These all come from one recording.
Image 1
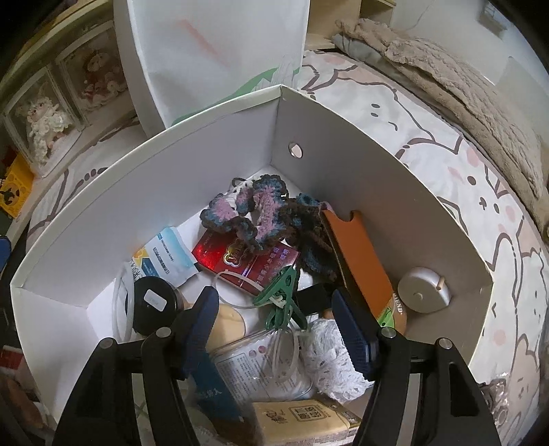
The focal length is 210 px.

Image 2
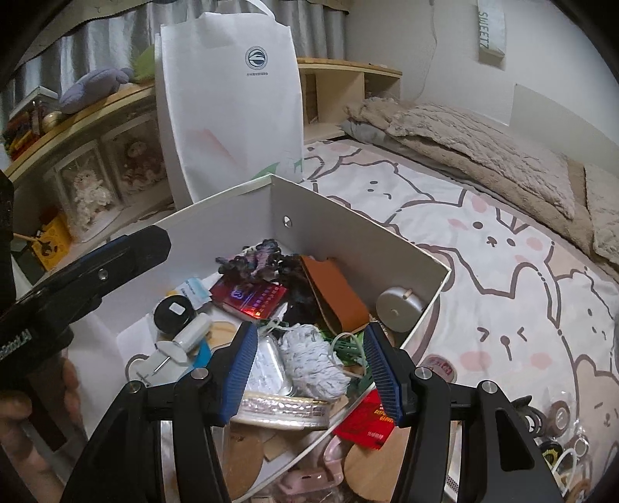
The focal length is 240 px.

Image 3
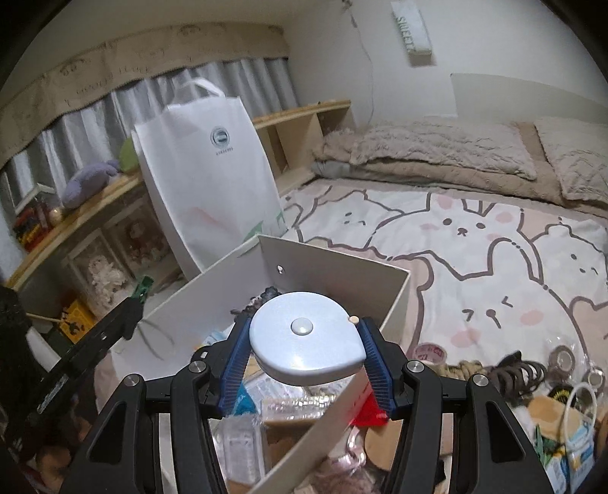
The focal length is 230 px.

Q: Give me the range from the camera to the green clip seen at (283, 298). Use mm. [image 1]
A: ~159 mm
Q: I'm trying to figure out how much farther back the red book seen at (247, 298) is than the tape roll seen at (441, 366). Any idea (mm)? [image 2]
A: ~71 mm
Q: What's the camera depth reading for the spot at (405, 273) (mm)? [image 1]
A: ~183 mm
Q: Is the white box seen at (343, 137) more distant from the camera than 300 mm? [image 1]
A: no
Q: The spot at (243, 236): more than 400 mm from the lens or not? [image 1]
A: no
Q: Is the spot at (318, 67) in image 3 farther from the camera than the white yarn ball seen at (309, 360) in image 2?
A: yes
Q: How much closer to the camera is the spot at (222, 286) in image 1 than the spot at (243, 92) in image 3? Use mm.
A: 694 mm
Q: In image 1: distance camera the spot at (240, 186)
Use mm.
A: ~211 mm
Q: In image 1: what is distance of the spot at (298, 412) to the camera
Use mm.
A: ~114 mm
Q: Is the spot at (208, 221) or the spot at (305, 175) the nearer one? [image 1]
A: the spot at (208, 221)
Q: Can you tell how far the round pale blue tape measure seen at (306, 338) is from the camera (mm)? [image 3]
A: ~103 mm
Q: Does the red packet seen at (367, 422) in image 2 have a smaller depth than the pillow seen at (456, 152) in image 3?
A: yes
